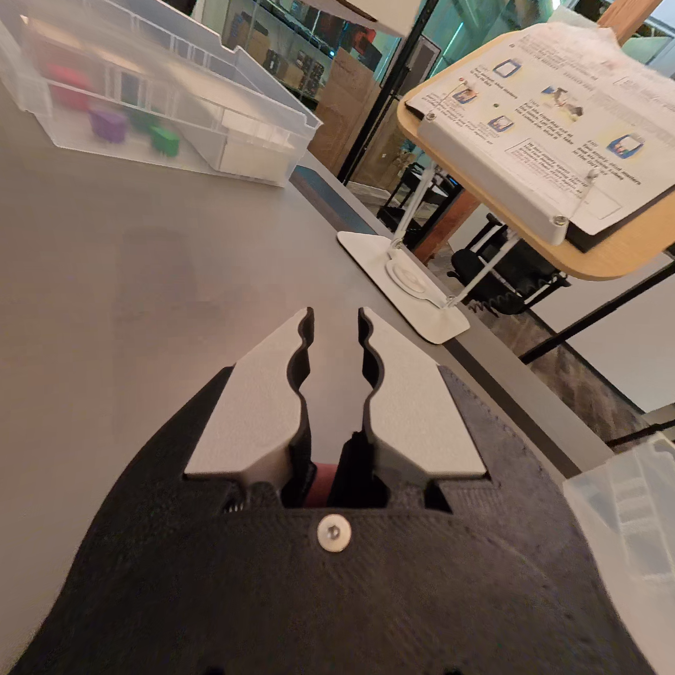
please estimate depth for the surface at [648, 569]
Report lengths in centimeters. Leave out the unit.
18.4
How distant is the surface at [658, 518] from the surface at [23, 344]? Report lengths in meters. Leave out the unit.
0.416
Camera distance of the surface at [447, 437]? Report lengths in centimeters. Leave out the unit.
7.1
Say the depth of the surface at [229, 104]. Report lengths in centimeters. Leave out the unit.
29.5
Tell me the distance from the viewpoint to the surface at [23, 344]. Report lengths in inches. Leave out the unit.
5.7
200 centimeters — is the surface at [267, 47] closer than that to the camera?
no
